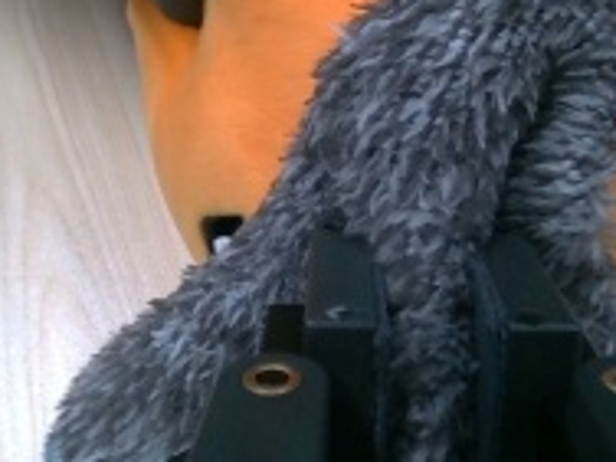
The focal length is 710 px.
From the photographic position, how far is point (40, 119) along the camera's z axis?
10.14 inches

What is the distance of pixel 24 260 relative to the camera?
0.732ft

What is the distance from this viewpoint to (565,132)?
0.297ft

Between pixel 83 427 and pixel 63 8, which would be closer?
pixel 83 427

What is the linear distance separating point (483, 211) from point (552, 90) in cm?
2.0

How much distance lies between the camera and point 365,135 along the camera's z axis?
0.09 m

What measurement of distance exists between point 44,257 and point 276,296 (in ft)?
0.51

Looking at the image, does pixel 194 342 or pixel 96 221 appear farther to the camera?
pixel 96 221

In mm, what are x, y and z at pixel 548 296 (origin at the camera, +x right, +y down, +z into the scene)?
(25, 7, 74)

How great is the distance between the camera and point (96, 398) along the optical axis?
3.63 inches

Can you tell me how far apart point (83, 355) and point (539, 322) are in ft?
0.53

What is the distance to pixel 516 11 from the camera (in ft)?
0.28

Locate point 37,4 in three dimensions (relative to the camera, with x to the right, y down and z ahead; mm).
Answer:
(-111, -93, 295)

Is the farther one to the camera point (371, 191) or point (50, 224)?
point (50, 224)

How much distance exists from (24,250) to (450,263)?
17.7cm

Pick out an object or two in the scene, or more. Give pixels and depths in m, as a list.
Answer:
- grey fuzzy cloth (466, 132): 0.083 m

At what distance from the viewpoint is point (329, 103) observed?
92 millimetres

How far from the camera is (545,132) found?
0.297 ft
